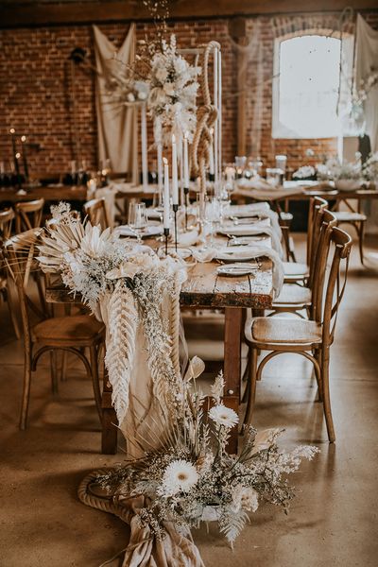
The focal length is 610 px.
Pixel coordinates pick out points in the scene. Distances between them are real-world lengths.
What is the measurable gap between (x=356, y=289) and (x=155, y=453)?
345 centimetres

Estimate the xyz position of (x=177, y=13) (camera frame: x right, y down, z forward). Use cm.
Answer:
(-16, -355, 801)

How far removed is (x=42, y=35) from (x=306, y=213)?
4430 mm

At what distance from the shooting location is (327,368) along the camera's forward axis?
272 cm

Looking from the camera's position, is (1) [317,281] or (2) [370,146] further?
(2) [370,146]

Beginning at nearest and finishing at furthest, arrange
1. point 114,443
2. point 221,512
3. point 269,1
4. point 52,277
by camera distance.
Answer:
point 221,512, point 114,443, point 52,277, point 269,1

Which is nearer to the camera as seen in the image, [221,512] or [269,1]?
[221,512]

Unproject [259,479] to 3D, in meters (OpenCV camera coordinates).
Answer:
(0.25, 0.69, 2.15)

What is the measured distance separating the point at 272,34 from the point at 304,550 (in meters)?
7.40

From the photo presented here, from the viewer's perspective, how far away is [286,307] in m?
3.33

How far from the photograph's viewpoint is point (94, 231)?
7.33ft

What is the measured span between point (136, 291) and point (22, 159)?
24.6ft

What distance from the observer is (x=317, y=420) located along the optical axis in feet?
9.59

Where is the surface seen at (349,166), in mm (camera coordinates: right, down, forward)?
(1541, -1123, 5848)

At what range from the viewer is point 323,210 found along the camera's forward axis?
11.1ft

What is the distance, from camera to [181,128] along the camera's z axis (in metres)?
4.30

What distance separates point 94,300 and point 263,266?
87cm

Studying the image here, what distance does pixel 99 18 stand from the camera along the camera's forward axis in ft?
26.8

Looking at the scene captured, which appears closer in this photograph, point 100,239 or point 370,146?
point 100,239

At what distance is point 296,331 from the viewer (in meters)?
2.79

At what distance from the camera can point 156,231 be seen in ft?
11.8

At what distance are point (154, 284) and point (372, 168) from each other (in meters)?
4.67

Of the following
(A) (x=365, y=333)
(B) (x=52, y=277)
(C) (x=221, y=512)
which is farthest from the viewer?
(B) (x=52, y=277)
